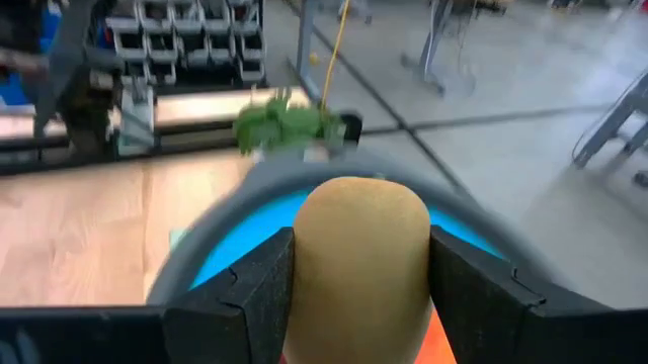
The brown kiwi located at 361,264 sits 20 mm from the gripper's fingertips.
